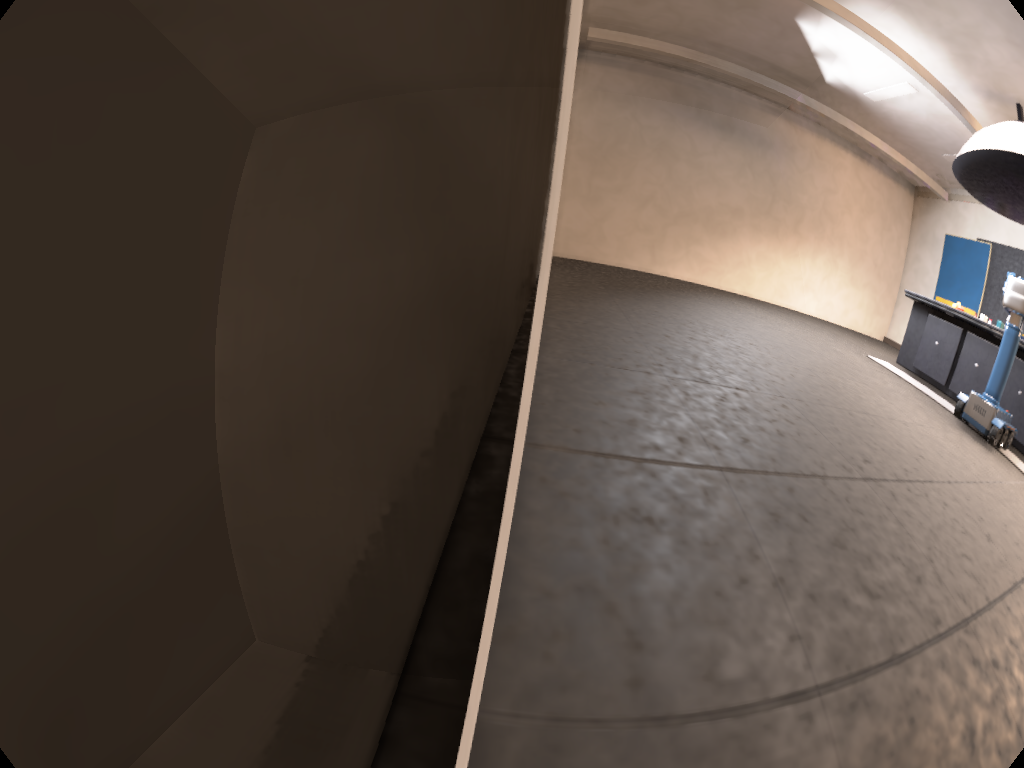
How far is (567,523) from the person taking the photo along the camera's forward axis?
25.28 inches

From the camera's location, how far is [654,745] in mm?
278

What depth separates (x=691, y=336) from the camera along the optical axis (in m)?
2.04

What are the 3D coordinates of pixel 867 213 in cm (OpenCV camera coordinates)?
(661.8, -317.4, 429.7)

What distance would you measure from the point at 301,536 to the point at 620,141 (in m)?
6.13

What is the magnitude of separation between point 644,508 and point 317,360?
689 millimetres

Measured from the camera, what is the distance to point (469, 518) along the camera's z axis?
62.9 centimetres

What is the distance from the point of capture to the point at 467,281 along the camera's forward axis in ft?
1.52

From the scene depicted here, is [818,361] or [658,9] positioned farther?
[658,9]

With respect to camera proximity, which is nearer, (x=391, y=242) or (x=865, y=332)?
(x=391, y=242)

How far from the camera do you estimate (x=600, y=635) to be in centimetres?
43.5

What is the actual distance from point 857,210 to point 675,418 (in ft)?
24.42

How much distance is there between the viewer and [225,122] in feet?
0.23

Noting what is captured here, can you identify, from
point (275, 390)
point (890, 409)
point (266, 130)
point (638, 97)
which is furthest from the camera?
point (638, 97)

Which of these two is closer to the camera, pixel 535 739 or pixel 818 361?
pixel 535 739

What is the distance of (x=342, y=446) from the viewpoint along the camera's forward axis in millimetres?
198

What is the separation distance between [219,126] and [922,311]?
5144 mm

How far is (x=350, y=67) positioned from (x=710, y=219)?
20.735 feet

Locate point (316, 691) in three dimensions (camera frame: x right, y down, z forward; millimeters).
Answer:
(-122, 192, 158)

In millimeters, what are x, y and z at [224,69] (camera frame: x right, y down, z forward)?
(-84, -92, 60)

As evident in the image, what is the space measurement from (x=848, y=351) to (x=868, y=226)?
4.41m

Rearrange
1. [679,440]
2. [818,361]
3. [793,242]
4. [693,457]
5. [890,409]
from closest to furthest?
[693,457], [679,440], [890,409], [818,361], [793,242]

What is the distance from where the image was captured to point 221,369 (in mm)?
99
